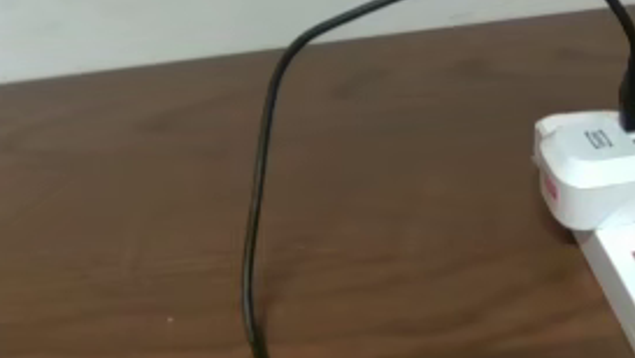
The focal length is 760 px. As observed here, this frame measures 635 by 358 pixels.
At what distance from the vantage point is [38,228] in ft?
1.478

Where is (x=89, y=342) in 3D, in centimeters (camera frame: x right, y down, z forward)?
(-10.5, 7.6, 36.4)

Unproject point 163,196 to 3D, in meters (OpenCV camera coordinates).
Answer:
(-0.091, 0.010, 0.463)

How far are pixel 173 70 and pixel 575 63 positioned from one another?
31.6 cm

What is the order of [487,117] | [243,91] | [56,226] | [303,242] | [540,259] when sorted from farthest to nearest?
[243,91] > [487,117] > [56,226] > [303,242] > [540,259]

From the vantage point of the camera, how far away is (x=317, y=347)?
0.341 meters

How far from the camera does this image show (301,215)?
1.402 feet

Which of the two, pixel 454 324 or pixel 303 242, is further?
pixel 303 242

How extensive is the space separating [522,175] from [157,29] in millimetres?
331

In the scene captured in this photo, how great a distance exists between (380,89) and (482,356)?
0.868ft

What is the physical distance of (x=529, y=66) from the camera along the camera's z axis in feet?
1.786

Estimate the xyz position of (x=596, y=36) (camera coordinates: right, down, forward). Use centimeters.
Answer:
(21.9, -11.2, 57.2)

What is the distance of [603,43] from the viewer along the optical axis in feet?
1.844

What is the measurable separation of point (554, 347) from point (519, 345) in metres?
0.015

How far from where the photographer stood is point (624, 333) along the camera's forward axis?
0.319 metres

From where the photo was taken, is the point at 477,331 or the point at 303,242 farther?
the point at 303,242

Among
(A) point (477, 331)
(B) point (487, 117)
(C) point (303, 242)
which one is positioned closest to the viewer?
(A) point (477, 331)

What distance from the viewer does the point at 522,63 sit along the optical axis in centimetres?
54.9

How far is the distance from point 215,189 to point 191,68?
189 millimetres

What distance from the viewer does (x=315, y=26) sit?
23.59 inches

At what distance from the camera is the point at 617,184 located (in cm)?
32.9

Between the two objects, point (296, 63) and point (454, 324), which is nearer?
point (454, 324)

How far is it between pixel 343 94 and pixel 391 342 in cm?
25.1
